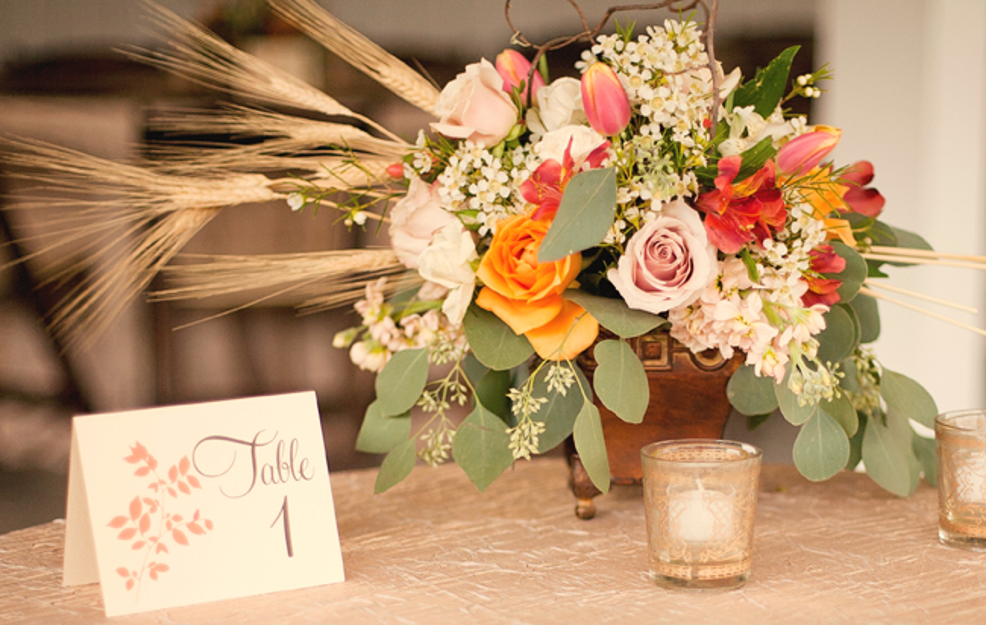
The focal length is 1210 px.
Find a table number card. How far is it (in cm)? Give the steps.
Location: (200, 502)
Edge pixels: (67, 518), (331, 490)
Size in the image = sqrt((331 - 67)**2 + (518 - 490)**2) = 265 px
True size ~ 14.0 cm
Depth = focal length * true size / size in the image = 1210 * 14.0 / 265 = 63.9 cm
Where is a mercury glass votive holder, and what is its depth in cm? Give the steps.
Location: (700, 511)
Edge pixels: (700, 589), (701, 440)
Size in the image = sqrt((701 - 700)**2 + (589 - 440)**2) = 149 px
True size ~ 7.7 cm
Depth = focal length * true size / size in the image = 1210 * 7.7 / 149 = 62.5 cm
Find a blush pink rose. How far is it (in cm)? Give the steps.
Location: (666, 261)
Edge pixels: (630, 307), (700, 217)
Size in the image = sqrt((700 - 630)**2 + (307 - 217)**2) = 114 px
True size ~ 6.2 cm
Depth = focal length * true size / size in the image = 1210 * 6.2 / 114 = 65.8 cm
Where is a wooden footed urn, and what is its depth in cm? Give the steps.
Location: (665, 411)
Edge pixels: (574, 493), (718, 351)
Size in the image = sqrt((718 - 574)**2 + (493 - 351)**2) = 202 px
True size ~ 12.6 cm
Depth = focal length * true size / size in the image = 1210 * 12.6 / 202 = 75.5 cm
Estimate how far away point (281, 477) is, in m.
0.66
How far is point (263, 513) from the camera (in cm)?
64.5
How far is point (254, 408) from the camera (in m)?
0.66
